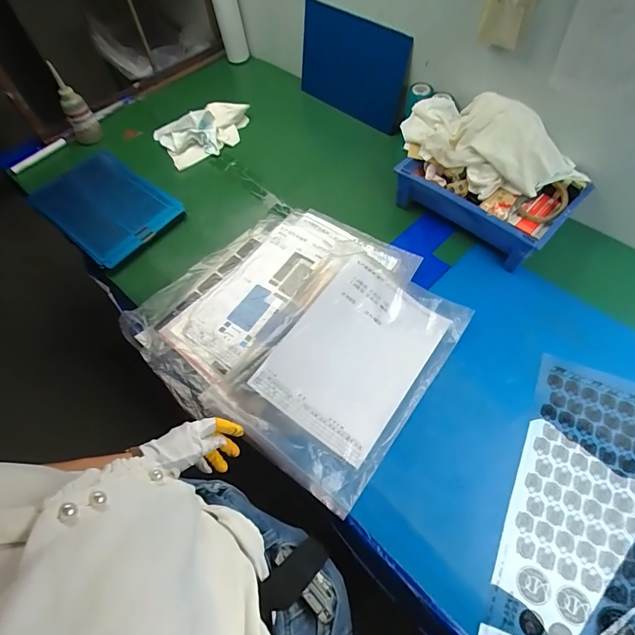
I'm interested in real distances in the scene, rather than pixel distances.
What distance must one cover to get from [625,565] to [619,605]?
49 mm

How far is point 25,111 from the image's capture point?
86.1 centimetres

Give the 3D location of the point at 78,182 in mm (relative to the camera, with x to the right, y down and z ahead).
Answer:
(-515, -291, 848)

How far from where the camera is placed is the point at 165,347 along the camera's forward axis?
2.220 feet

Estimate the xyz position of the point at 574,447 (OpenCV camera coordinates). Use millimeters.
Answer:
(375, 189, 573)

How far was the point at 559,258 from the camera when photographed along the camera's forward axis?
0.772 m

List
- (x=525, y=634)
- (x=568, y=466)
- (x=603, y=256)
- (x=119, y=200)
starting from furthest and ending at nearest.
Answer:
(x=119, y=200) → (x=603, y=256) → (x=568, y=466) → (x=525, y=634)

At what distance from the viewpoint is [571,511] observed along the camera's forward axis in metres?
0.532

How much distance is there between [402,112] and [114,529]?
970 millimetres

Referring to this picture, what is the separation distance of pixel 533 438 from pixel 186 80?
3.956ft

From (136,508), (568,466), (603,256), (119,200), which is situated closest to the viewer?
(136,508)

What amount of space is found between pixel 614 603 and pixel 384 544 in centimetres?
27.4

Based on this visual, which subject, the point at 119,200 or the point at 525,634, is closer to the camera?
the point at 525,634

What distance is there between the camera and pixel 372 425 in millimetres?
599

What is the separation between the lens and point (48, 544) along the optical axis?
0.195 metres

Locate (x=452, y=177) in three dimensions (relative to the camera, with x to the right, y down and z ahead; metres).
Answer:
(0.268, -0.279, 0.782)

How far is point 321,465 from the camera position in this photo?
0.560m

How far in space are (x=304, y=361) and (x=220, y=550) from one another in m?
0.344

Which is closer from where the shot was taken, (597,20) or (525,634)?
(525,634)

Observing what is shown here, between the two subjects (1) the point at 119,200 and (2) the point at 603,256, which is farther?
(1) the point at 119,200

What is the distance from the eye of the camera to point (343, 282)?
689 mm

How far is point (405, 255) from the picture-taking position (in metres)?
0.756

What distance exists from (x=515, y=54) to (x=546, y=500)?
770 millimetres
